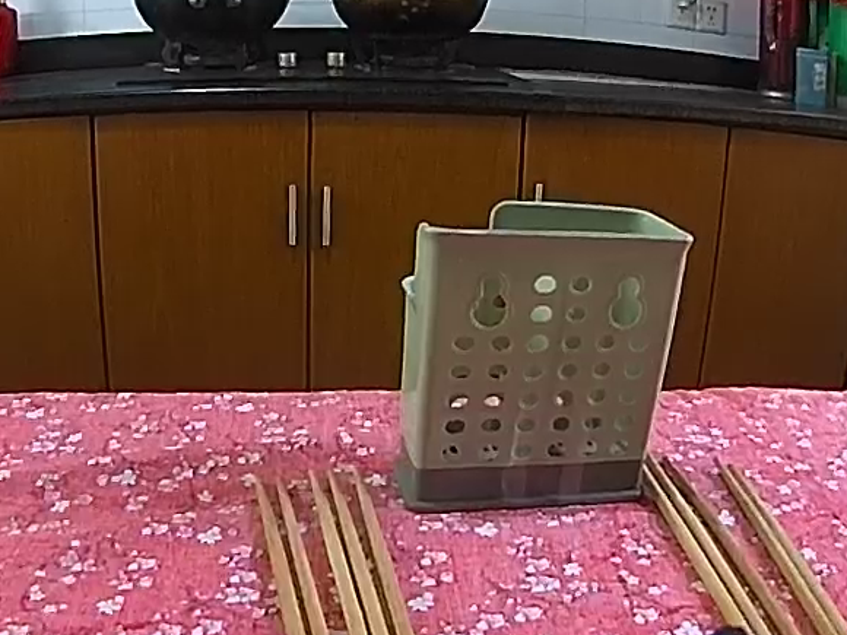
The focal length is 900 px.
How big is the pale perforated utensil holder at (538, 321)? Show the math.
Actual size ≈ 15.2 cm
Opposite edges: (538, 506), (549, 204)
Size in the image = sqrt((549 - 538)^2 + (506 - 204)^2) = 302 px
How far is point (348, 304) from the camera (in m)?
1.600
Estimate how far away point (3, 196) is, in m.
1.481
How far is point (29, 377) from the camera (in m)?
1.617
